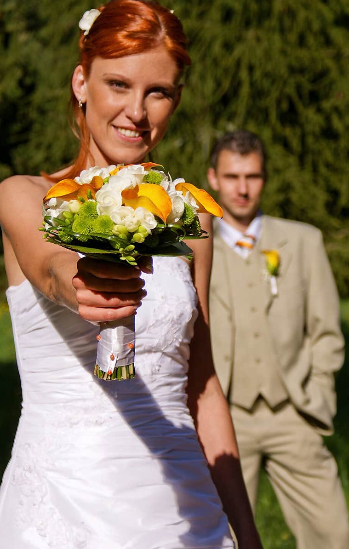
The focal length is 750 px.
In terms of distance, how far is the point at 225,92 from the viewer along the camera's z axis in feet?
53.9

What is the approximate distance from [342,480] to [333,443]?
42.7 inches

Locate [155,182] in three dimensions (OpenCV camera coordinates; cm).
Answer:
(-4, -20, 166)

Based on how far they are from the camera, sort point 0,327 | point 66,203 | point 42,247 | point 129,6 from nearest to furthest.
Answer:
point 66,203
point 42,247
point 129,6
point 0,327

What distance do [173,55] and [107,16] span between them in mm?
251

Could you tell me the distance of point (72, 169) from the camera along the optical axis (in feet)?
8.09

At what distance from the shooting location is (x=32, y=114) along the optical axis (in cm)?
1869

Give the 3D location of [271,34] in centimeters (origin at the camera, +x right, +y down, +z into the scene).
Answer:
(210, -516, 1621)

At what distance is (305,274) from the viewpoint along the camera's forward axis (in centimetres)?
468

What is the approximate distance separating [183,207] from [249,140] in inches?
133

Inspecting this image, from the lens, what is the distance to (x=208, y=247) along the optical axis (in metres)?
2.60

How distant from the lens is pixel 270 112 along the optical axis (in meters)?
16.5

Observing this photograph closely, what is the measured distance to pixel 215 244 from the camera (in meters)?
4.78

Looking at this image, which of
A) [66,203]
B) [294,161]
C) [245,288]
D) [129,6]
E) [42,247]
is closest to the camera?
[66,203]

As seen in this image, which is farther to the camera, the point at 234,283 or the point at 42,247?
the point at 234,283

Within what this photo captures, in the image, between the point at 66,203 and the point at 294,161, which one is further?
the point at 294,161

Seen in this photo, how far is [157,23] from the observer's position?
2388 mm

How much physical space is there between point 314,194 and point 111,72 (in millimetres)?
15161

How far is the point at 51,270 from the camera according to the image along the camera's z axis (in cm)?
191

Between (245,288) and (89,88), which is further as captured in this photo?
(245,288)

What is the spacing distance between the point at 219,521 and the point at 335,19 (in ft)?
53.9

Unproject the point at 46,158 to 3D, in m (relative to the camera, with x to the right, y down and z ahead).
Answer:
(-3.19, -2.88, 18.69)

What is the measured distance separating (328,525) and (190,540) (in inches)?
95.9
